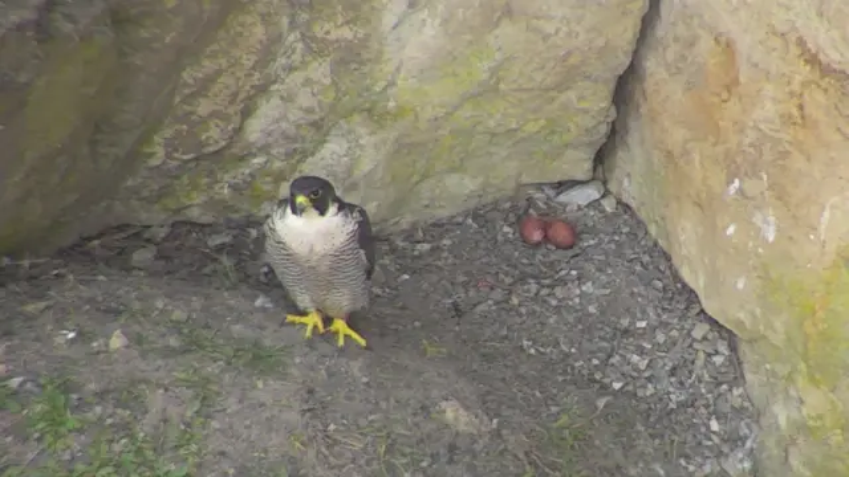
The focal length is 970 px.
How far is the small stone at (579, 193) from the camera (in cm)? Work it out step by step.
Edges: (558, 202), (601, 181)
Physical size: about 18.3 cm
Size in pixels = sqrt((601 - 558)^2 + (202 - 181)^2) = 48 px
Depth = focal length * physical size / size in pixels = 970 * 18.3 / 48 = 369.8 cm
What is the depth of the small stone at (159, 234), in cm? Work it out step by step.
Edges: (143, 233), (170, 231)
Physical size: about 9.2 cm
Size in pixels = sqrt((170 - 143)^2 + (233 - 231)^2) = 27 px
Depth = focal length * physical size / size in pixels = 970 * 9.2 / 27 = 330.5 cm
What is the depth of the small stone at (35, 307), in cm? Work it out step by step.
Edges: (22, 310), (53, 302)
Physical size: about 8.8 cm
Size in pixels = sqrt((53 - 22)^2 + (310 - 302)^2) = 32 px
Depth = focal length * physical size / size in pixels = 970 * 8.8 / 32 = 266.8 cm
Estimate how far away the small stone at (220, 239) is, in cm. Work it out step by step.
Edges: (206, 243), (232, 235)
Physical size: about 9.3 cm
Size in pixels = sqrt((232 - 206)^2 + (243 - 235)^2) = 27 px
Depth = focal length * physical size / size in pixels = 970 * 9.3 / 27 = 334.1 cm
